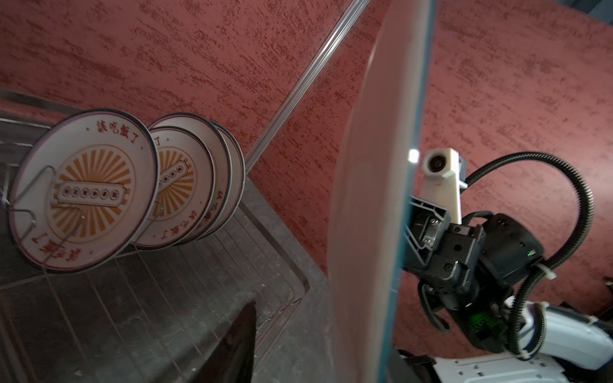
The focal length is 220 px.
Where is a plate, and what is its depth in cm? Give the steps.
Position in the image: (184, 197)
Endpoints: (170, 245), (185, 129)
Size in pixels = √((185 − 170)² + (245 − 129)²) = 117 px
Real size ≈ 16.8 cm
Distance = focal length × real size / size in pixels = 220 × 16.8 / 117 = 31.6 cm
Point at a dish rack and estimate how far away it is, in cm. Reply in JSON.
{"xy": [132, 319], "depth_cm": 26.9}
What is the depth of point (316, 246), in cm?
79.6
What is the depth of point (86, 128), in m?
0.269
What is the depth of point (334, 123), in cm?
79.1
